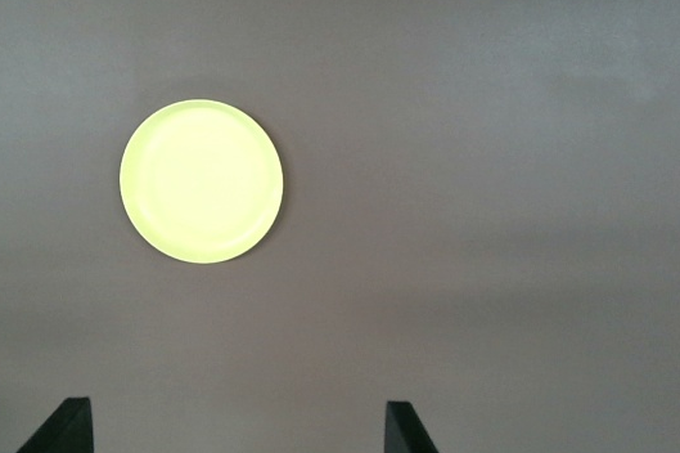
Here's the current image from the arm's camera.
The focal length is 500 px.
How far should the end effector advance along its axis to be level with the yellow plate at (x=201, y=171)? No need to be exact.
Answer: Looks like 42 cm.
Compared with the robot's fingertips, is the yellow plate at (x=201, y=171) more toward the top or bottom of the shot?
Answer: The yellow plate at (x=201, y=171) is nearer the top of the shot than the robot's fingertips.
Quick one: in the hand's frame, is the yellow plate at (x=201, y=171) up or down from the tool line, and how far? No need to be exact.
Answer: Shift 8 cm up.
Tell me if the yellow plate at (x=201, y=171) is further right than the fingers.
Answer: No
